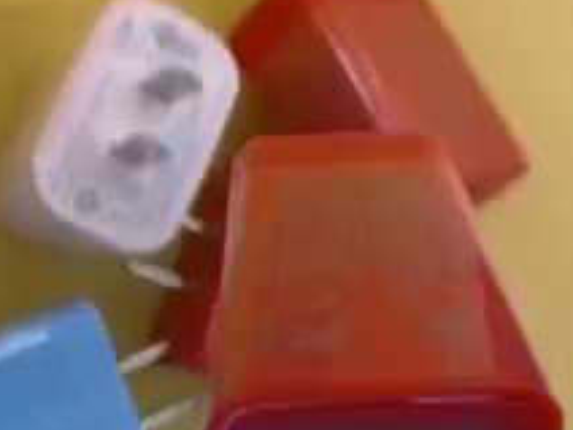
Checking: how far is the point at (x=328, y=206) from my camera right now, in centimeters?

~9.5 centimeters.

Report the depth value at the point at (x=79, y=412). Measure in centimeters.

~15.8 centimeters.

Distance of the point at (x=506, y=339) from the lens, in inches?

~2.8 inches.

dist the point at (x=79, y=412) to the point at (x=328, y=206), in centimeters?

~8.4 centimeters.

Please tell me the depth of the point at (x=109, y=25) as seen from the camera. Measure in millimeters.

~152 millimeters.

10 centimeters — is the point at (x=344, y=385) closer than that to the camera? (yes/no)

Yes.

